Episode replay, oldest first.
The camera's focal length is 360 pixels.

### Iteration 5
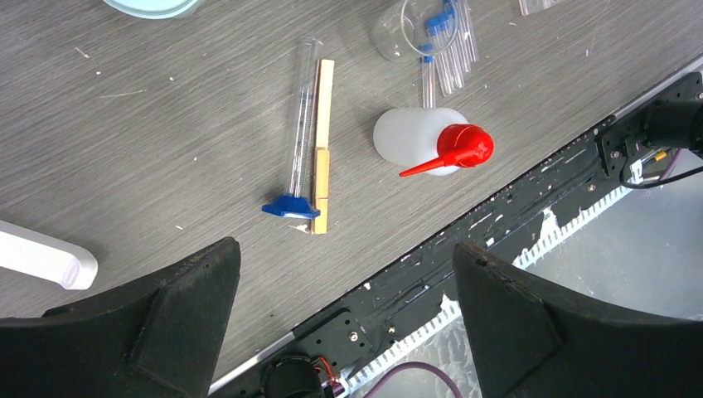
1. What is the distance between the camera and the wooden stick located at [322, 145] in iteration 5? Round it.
37 cm

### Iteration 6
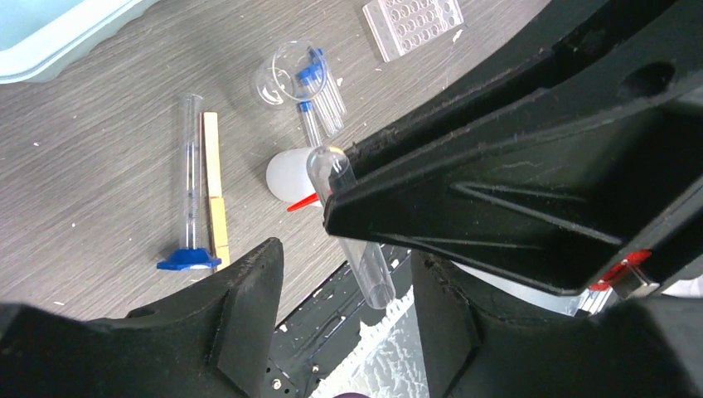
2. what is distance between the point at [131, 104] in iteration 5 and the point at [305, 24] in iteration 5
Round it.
17 cm

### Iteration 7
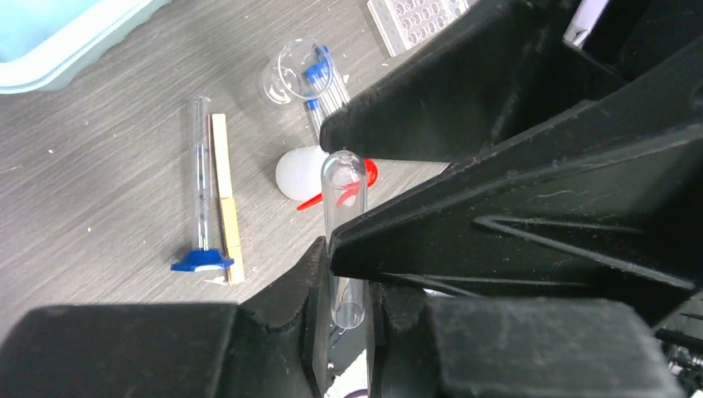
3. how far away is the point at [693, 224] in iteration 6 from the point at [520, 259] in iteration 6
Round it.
4 cm

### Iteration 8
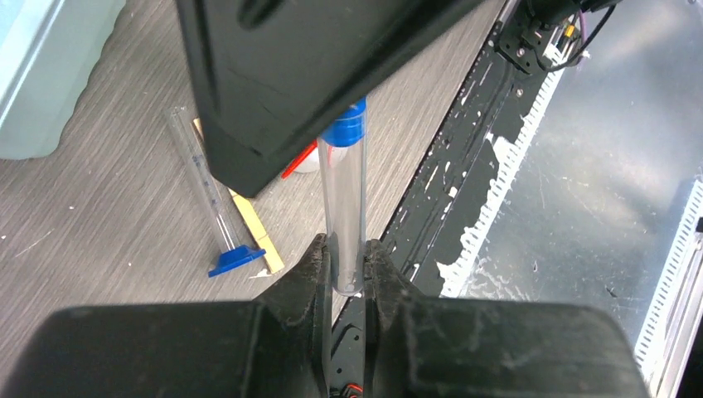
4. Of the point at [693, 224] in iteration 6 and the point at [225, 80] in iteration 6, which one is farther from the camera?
the point at [225, 80] in iteration 6

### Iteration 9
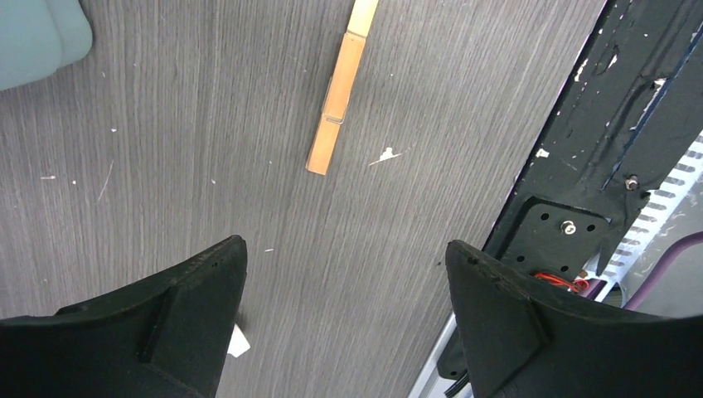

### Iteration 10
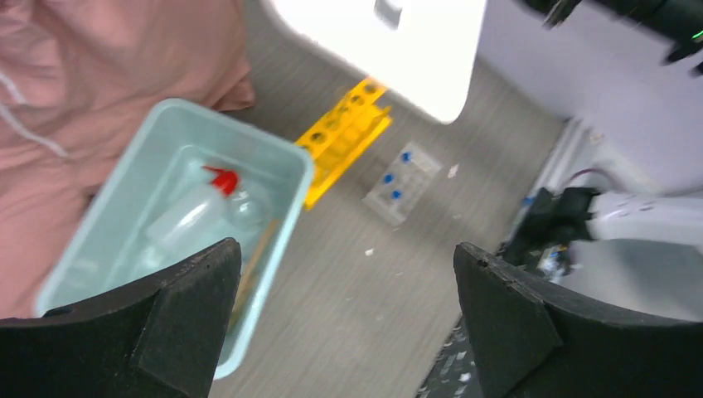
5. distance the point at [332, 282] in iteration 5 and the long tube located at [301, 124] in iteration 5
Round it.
18 cm
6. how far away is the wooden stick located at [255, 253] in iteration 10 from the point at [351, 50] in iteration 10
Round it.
41 cm
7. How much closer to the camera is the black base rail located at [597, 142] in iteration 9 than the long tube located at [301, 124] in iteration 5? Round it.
10 cm
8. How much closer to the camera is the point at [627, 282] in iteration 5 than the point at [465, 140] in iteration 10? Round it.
13 cm
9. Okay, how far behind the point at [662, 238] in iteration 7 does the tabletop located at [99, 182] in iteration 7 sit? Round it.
24 cm
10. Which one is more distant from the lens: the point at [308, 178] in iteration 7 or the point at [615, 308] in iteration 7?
the point at [308, 178] in iteration 7
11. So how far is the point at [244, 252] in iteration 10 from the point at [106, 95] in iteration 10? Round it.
27 cm
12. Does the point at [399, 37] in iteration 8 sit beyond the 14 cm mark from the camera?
no
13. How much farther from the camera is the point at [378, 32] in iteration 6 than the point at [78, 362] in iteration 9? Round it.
41 cm
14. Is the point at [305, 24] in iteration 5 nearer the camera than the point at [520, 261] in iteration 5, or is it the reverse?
the point at [305, 24] in iteration 5
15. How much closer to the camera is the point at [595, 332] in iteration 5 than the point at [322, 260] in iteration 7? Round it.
5 cm
